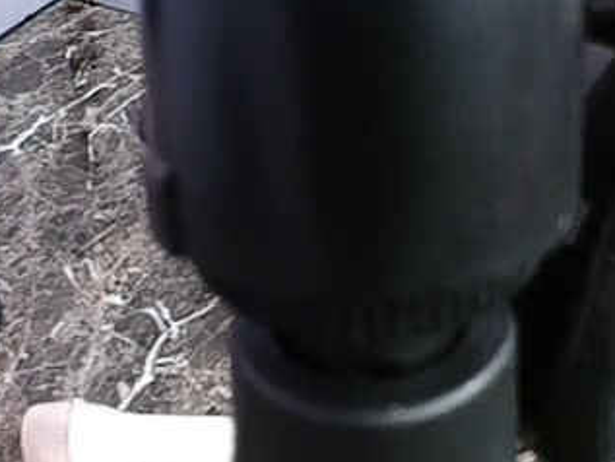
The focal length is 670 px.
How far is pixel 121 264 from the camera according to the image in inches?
18.92

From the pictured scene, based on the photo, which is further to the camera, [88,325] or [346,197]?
[88,325]

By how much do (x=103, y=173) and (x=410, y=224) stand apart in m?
0.547

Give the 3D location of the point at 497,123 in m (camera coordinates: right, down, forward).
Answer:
(0.010, -0.006, 0.035)

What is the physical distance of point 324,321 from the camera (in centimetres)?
4.0

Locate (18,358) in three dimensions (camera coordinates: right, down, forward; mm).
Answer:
(-192, 86, 410)

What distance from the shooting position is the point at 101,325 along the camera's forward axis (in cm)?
44.1

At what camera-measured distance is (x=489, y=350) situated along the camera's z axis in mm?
43

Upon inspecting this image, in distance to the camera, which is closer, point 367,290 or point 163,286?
point 367,290

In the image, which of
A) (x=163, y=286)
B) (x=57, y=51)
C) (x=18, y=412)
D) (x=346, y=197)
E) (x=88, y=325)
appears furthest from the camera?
(x=57, y=51)

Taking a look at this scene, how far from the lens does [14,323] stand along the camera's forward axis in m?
0.430

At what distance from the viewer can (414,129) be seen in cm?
3.4

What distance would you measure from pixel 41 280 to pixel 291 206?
18.40 inches

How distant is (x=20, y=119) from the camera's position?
592 mm

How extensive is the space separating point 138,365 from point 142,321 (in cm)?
3.7

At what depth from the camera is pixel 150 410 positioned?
397 millimetres

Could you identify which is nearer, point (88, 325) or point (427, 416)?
point (427, 416)

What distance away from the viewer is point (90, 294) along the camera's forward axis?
1.499ft

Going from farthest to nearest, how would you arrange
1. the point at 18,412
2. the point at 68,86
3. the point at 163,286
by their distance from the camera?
the point at 68,86
the point at 163,286
the point at 18,412

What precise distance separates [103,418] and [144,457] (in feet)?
0.099

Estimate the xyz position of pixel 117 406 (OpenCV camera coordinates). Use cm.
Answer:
(-11.9, 11.0, 39.7)

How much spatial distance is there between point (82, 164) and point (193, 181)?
0.555 m
